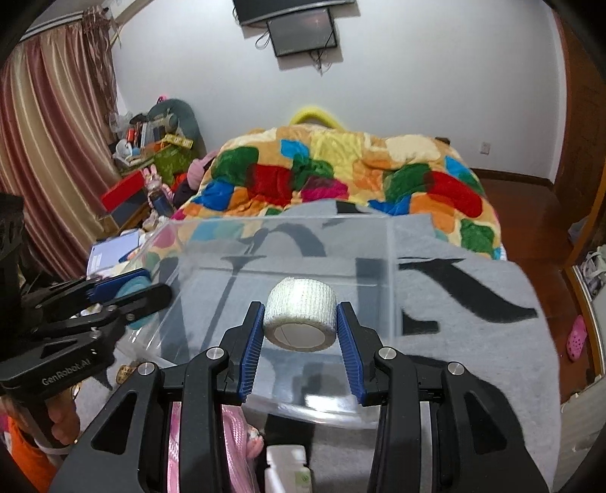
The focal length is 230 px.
Any multicoloured patchwork quilt in view?
yes
Is there a grey blanket in view?
yes
